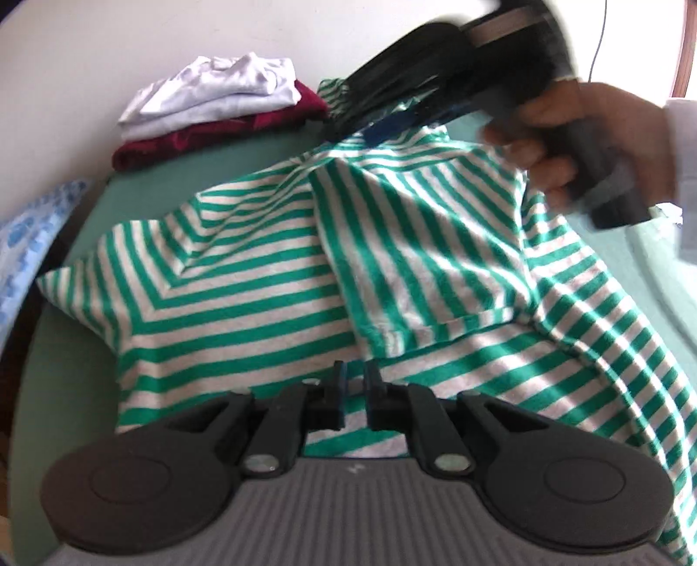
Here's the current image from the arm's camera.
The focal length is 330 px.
Operator: In this picture, how far from the camera is the table located at (143, 192)? Answer in centimeters. Roughly is fine. Say it as you would aloud.
Robot: Thirty centimetres
Operator: In this picture, how far from the camera is the spot at (209, 372)? Answer in centimeters. Roughly is fine. Say it as you would aloud.
Robot: Sixteen centimetres
Operator: In this picture, how far from the camera is the spot at (228, 449)? Answer in centimeters. Roughly is fine. Say it as you would aloud.
Robot: Seven centimetres
Operator: In this picture, how far from the camera is the spot at (418, 418)? Answer in centimeters. Roughly is fine. Say it as you would aloud.
Robot: Eight centimetres
Operator: In this picture, how far from the camera is the spot at (258, 392)? Answer in centimeters. Roughly is fine. Say it as you would aloud.
Robot: Fifteen centimetres
Operator: In this picture, how far from the camera is the spot at (167, 156)? Answer in centimeters. Roughly is fine. Say it as you would aloud.
Robot: Thirty-five centimetres
Operator: Q: distance between the spot at (258, 392) and the table located at (143, 192)? Answer in centimeters. Roughly is fine. Say it as you would aloud.
Robot: Twenty-nine centimetres
Operator: what's the real distance the spot at (509, 332) to the spot at (418, 418)
Answer in centimeters. Roughly is fine. Say it as you would aloud.
Robot: Thirteen centimetres
